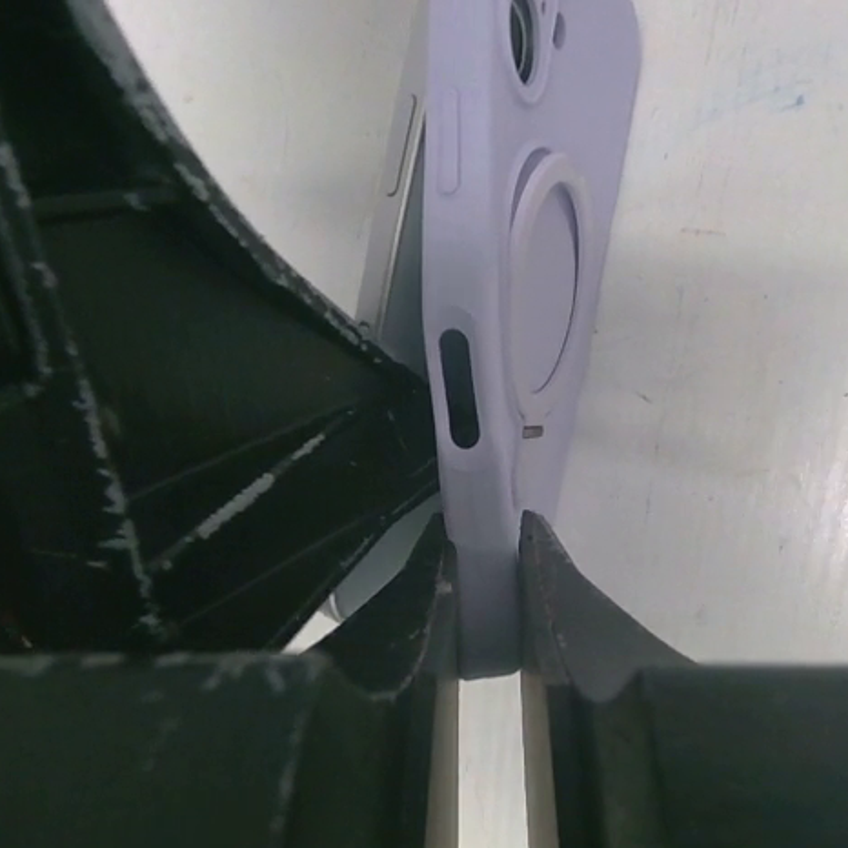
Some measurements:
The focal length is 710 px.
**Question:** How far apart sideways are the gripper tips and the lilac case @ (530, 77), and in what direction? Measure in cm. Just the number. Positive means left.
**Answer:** -0.6

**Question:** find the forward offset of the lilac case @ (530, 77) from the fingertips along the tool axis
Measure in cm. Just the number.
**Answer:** 4.7

